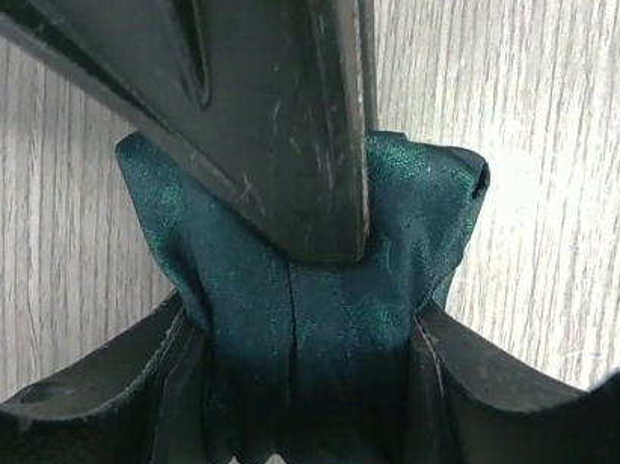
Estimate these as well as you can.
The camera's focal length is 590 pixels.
- farther from camera (pixel column 55, row 271 vs pixel column 233, row 347): pixel column 55, row 271
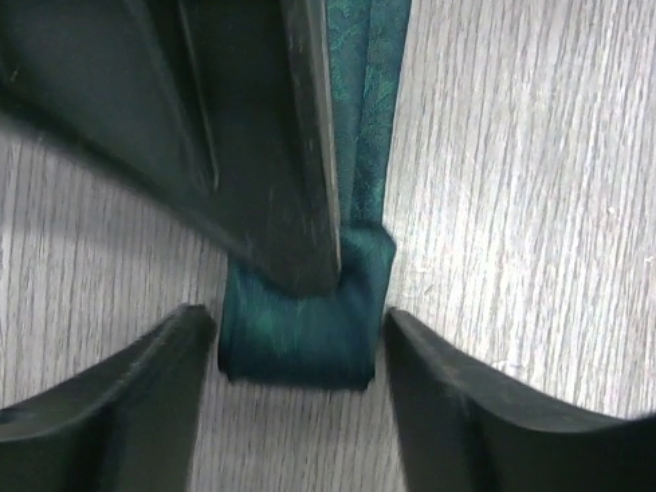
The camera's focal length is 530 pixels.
- farther from camera (pixel column 534, row 162 vs pixel column 346, row 346): pixel column 534, row 162
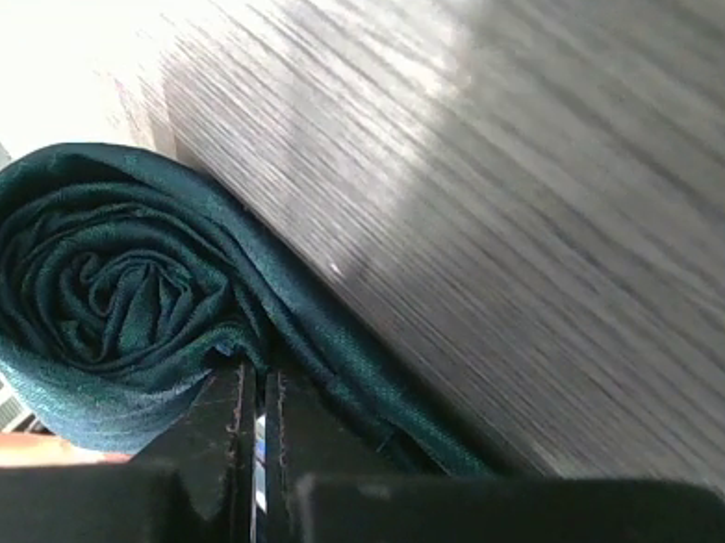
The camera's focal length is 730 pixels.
- farther from camera (pixel column 379, row 414 vs pixel column 609, row 421): pixel column 379, row 414
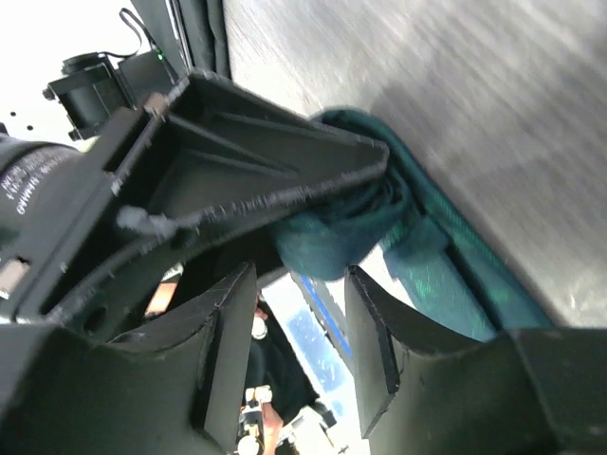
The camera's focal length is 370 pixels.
- farther from camera (pixel column 375, row 439 vs pixel column 355, row 199): pixel column 355, row 199
